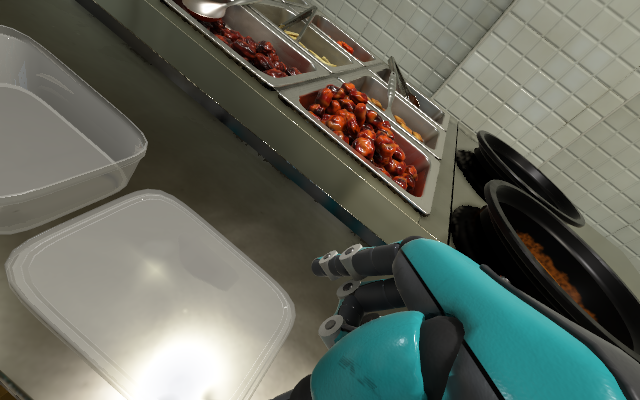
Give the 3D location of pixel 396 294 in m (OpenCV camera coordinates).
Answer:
(0.026, 0.032, 0.096)

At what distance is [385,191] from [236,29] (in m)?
0.566

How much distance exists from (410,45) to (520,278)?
1671 millimetres

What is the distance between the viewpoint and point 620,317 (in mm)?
575

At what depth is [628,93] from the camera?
52.48 inches

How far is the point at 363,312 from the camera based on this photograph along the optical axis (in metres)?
0.105

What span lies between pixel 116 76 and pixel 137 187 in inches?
6.71

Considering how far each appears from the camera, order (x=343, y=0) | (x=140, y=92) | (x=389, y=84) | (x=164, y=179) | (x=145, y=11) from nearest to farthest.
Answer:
(x=164, y=179) < (x=140, y=92) < (x=145, y=11) < (x=389, y=84) < (x=343, y=0)

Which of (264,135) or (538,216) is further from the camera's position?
(538,216)

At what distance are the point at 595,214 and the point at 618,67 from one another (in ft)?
2.851

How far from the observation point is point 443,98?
5.403 ft

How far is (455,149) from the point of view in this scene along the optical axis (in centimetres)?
86.3

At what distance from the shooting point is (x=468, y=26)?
1.597 m

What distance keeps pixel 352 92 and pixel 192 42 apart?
30.8 cm

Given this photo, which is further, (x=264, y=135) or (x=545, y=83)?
(x=545, y=83)

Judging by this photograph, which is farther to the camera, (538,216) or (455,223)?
(538,216)

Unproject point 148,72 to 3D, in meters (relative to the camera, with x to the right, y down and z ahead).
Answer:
(-0.219, -0.163, 0.368)

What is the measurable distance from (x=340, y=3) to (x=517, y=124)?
126.9 cm

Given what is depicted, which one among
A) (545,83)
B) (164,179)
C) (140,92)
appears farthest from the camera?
(545,83)

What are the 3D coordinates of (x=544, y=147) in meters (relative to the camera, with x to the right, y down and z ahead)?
(1.211, -0.283, 1.554)

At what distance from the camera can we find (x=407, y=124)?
90.9 centimetres

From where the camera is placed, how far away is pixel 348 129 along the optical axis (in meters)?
0.535

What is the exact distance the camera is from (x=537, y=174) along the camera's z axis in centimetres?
105.1
